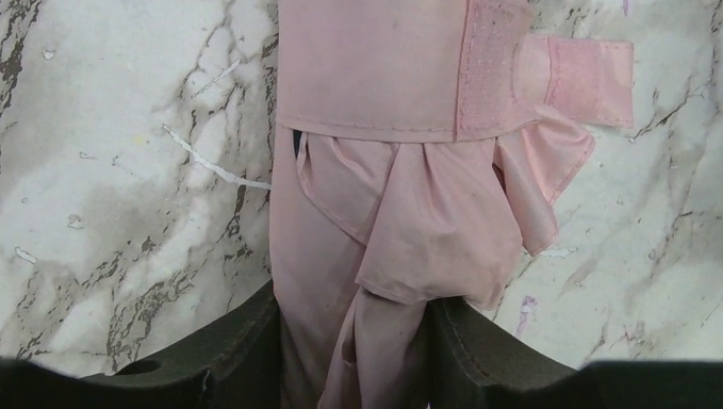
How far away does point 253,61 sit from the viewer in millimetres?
143

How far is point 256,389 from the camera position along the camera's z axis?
9.7cm

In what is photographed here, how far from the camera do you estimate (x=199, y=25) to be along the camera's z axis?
139mm

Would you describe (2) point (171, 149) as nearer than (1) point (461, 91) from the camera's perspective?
No

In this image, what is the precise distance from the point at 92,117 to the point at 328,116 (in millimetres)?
86

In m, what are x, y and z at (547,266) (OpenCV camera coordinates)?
(0.069, 0.023, 0.167)

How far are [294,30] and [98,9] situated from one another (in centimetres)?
7.7

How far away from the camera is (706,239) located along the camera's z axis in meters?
0.176

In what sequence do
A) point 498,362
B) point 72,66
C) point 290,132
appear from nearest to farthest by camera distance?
1. point 498,362
2. point 290,132
3. point 72,66

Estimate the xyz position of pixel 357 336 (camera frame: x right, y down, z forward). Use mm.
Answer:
(-1, 27, 95)

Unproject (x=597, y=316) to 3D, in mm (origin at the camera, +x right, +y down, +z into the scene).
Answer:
(92, 44, 173)

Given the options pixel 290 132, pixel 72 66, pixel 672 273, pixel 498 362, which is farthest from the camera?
pixel 672 273

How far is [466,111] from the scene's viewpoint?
9.4 centimetres

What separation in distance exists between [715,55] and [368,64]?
15.4cm

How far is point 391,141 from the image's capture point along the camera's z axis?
0.092m

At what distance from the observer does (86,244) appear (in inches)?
5.62

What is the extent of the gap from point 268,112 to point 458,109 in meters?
0.072

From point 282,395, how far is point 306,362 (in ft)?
0.087

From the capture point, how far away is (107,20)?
136 millimetres

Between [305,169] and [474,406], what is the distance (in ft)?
0.179

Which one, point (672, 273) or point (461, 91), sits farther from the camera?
point (672, 273)

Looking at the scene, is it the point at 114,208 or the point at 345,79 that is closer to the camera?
the point at 345,79

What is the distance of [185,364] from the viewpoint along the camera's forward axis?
7.5 cm
